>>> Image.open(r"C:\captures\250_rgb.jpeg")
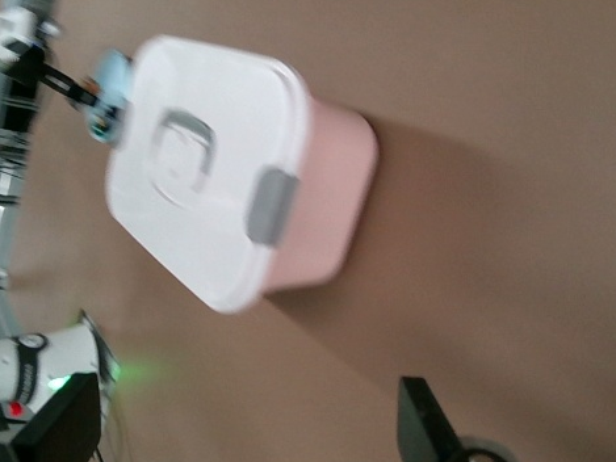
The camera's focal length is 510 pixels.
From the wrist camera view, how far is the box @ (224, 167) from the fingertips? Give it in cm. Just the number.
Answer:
32.9
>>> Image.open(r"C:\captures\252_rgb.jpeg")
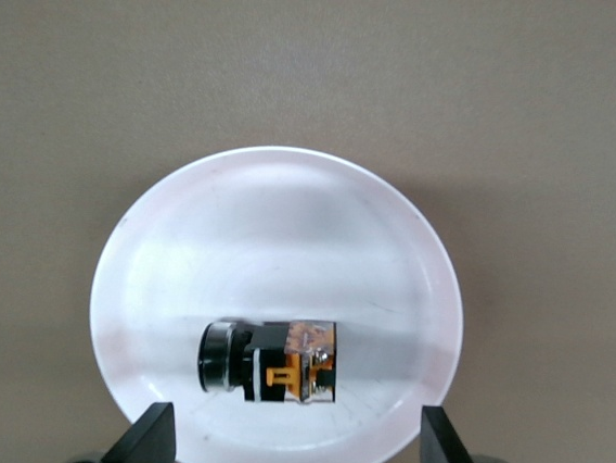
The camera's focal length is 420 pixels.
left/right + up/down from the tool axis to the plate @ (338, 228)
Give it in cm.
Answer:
right 1.6, up 7.1
